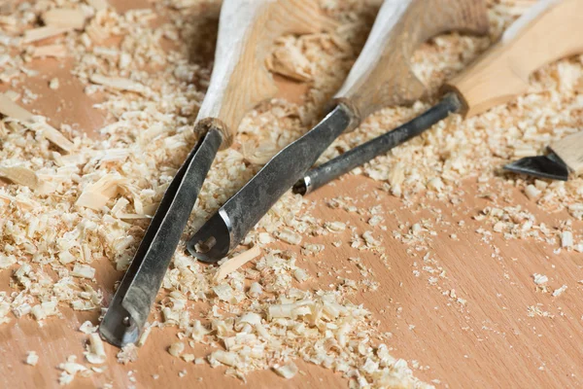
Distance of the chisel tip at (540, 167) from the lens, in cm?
48.1
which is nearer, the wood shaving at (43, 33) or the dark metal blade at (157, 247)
dark metal blade
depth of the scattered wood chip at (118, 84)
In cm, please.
50.7
